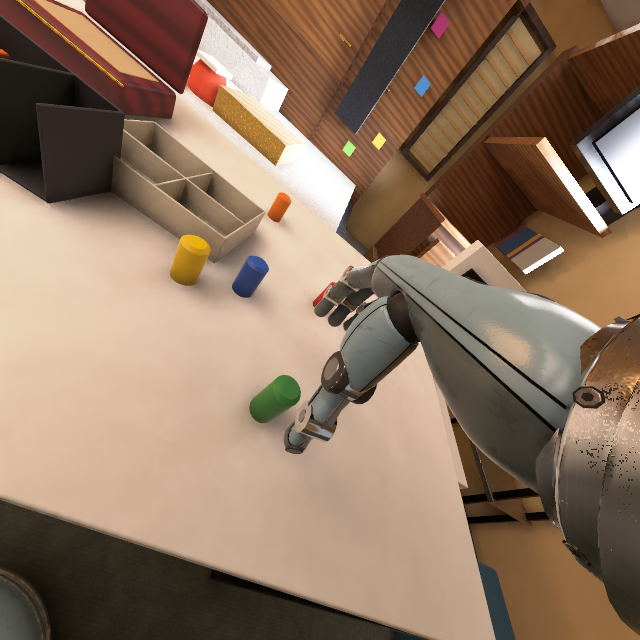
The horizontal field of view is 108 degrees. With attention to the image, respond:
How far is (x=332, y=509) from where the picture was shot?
8.96 inches

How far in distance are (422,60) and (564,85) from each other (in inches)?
43.88

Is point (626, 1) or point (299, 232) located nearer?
point (299, 232)

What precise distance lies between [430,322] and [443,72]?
3070mm

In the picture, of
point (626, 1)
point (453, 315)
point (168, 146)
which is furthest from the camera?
point (626, 1)

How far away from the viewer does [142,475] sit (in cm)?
16.2

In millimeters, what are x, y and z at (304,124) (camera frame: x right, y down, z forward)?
(-159, -2009, 2391)

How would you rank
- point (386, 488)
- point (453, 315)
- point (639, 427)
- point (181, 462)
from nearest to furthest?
point (639, 427), point (453, 315), point (181, 462), point (386, 488)

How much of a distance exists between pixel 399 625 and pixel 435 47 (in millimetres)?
3206

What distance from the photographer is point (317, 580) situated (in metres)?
0.188

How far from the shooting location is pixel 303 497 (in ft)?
0.715

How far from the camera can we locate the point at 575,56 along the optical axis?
1660 millimetres

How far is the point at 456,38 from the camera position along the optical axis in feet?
6.209

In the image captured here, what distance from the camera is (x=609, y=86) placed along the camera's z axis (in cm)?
162.7

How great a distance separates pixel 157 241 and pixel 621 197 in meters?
2.454

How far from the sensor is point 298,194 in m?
1.289

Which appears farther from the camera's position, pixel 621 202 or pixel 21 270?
pixel 621 202

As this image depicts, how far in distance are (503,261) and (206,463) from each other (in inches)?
118.31

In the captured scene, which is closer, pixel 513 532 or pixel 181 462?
pixel 181 462

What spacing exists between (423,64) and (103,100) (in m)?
2.887

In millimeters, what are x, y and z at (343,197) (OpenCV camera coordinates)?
(192, -1003, 1905)

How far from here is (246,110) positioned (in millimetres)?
1196

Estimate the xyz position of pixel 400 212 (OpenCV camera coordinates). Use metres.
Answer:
(1.021, -1.363, 2.949)
